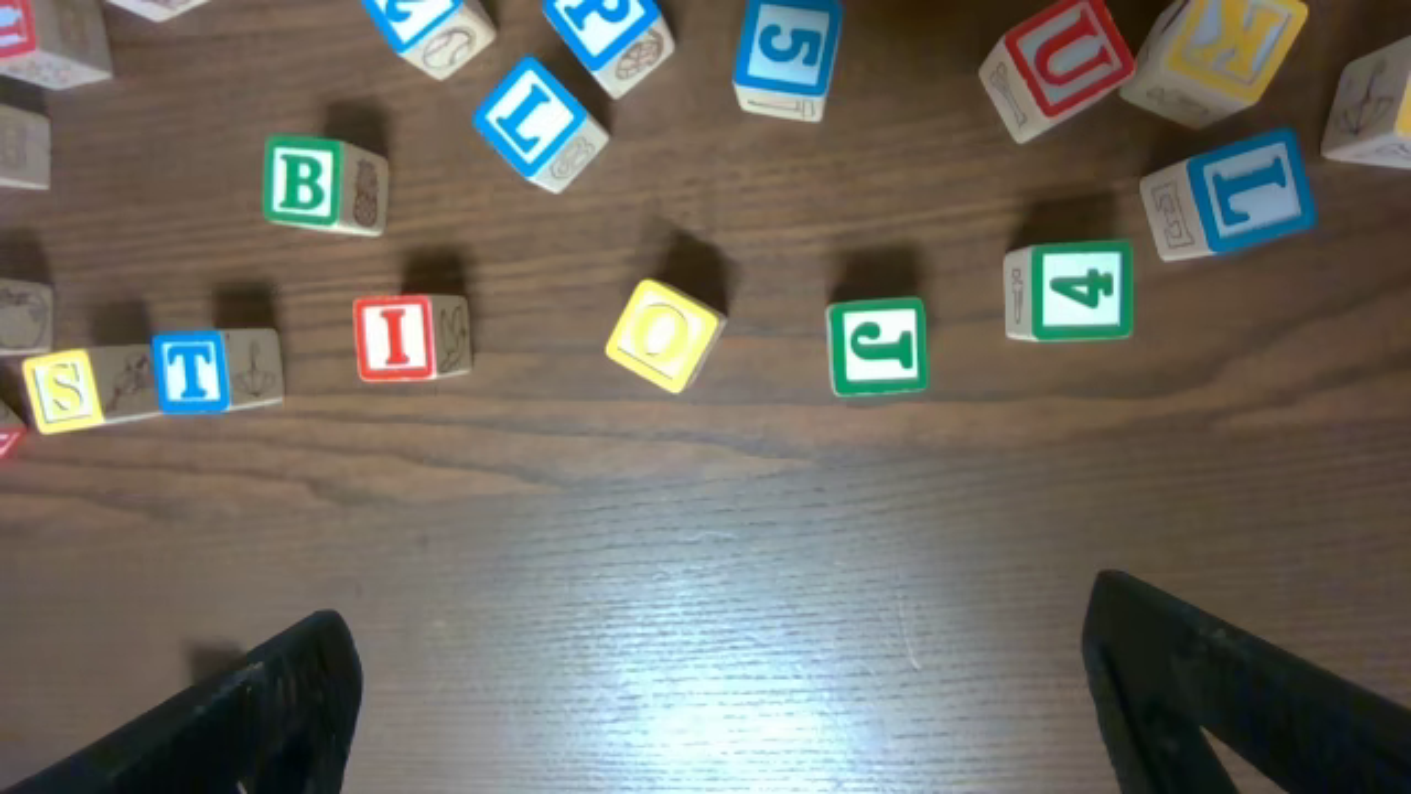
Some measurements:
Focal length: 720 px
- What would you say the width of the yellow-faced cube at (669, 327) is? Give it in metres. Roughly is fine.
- 0.03 metres
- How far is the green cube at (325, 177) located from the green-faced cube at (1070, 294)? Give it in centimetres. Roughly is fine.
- 25 centimetres
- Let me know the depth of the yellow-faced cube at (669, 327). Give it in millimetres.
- 239 millimetres
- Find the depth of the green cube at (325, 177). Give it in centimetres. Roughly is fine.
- 25 centimetres
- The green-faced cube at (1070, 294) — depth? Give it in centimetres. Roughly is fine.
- 22 centimetres
